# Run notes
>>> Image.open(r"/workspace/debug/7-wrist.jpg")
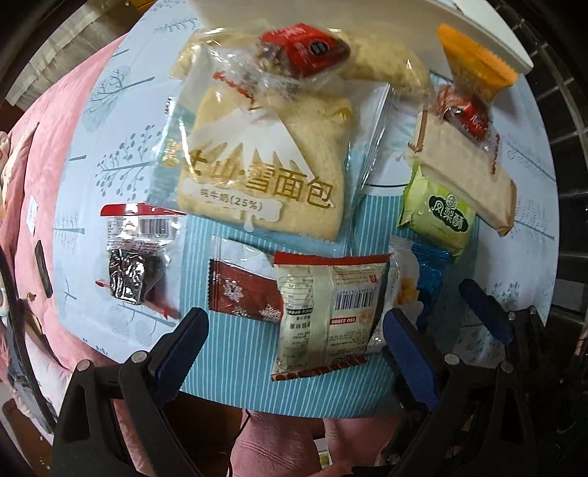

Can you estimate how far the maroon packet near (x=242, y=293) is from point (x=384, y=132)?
It comes to 15.7 cm.

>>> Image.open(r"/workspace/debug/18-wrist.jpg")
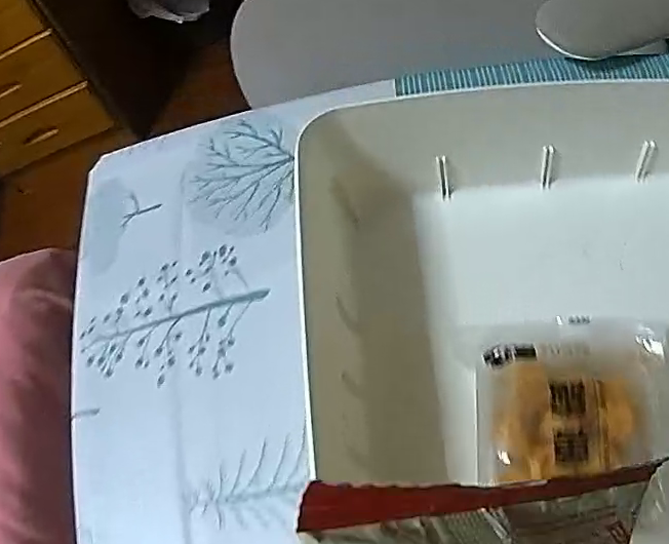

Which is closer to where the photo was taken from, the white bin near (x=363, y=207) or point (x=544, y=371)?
Point (x=544, y=371), it seems.

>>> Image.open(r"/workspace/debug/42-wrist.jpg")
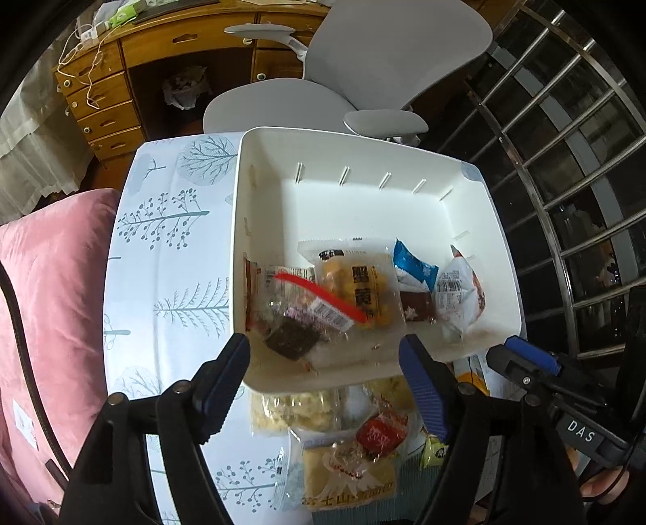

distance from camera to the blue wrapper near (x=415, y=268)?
It's 29.1 cm away.

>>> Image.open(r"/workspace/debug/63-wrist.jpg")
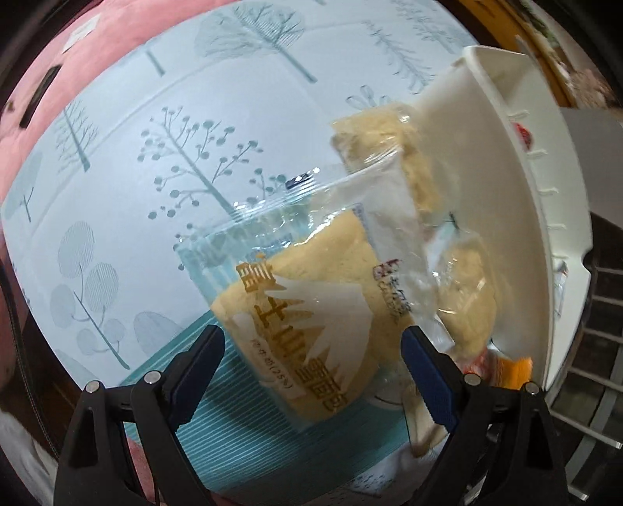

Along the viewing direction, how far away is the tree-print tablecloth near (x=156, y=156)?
I'd estimate 12.0 cm.

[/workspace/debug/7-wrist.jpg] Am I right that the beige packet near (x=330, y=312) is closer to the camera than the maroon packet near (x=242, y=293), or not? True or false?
True.

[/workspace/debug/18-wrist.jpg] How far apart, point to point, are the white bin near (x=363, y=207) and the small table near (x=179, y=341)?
About 13.6 cm apart.

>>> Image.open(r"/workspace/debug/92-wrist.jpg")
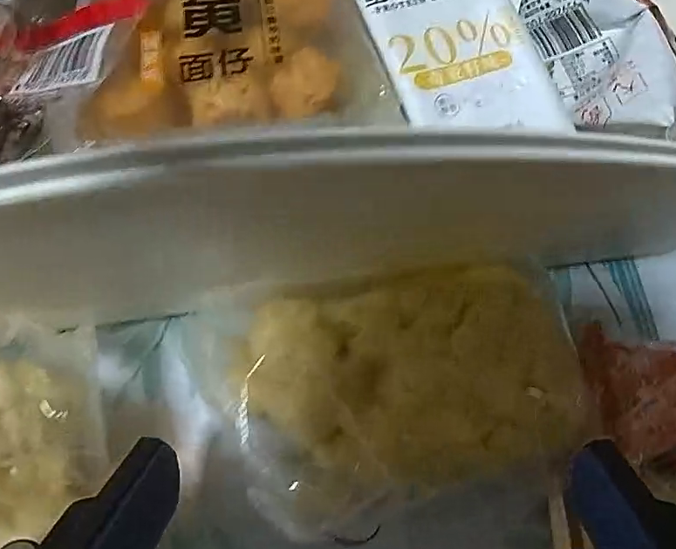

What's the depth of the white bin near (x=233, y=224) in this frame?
It's roughly 8.8 cm from the lens.

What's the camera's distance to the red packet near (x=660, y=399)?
About 13.8 cm from the camera.

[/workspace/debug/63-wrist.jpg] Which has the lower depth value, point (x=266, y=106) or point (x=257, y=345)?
The nearer one is point (x=257, y=345).

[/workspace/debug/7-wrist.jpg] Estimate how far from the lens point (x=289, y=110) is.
Its depth is about 11.5 cm.

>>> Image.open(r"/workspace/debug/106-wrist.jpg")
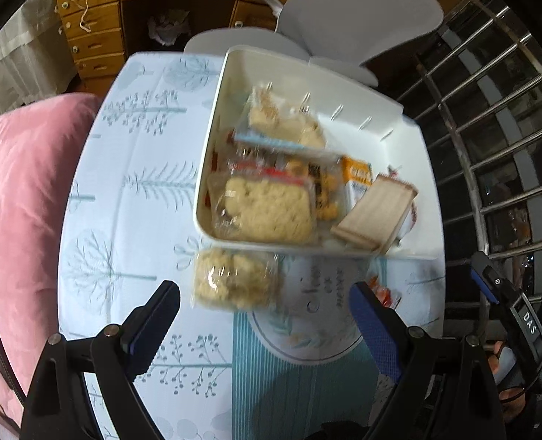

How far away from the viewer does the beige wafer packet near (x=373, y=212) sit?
Somewhere near 22.9 cm.

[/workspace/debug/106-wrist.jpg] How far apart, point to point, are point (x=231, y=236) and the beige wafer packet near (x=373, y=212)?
About 15.1 cm.

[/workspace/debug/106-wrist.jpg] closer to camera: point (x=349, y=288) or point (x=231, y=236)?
Point (x=231, y=236), I think.

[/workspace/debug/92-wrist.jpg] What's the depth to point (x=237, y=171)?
Somewhere near 6.9 cm.

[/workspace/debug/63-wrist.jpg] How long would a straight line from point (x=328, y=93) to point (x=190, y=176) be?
Straight line: 11.3 cm.

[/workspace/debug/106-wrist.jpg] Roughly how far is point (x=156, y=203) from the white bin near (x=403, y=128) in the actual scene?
About 41.0 cm.

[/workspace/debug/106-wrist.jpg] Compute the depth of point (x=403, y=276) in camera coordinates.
That's 32.8 cm.

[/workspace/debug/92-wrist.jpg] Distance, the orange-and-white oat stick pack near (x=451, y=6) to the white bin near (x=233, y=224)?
Around 9.8 cm.

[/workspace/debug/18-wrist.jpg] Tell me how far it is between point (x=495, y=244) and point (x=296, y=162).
The distance is about 13.0 cm.

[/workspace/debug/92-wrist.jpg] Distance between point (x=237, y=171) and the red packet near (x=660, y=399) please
roughly 13.9 cm

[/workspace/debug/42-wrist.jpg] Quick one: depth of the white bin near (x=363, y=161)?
28.7 cm or so.

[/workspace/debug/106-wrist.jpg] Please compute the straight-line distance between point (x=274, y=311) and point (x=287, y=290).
Around 3.1 cm, point to point.

